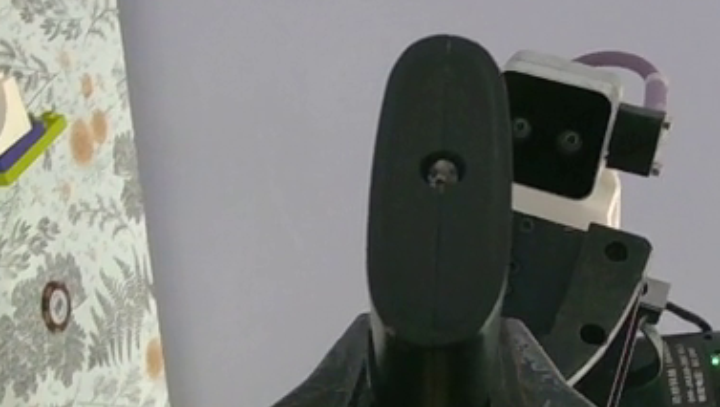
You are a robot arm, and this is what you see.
Operator: From the camera's point of view, which is nearer: the remote control at pixel (438, 192) or the point at (319, 144)?
Robot: The remote control at pixel (438, 192)
Operator: Range to the point at (243, 31)?
Robot: 83.9 cm
Operator: Give an estimate of the distance between the remote control at pixel (438, 192) and the point at (550, 182).
Robot: 20.5 cm
Operator: From the camera, how far is the point at (304, 394)?
Robot: 10.1 cm
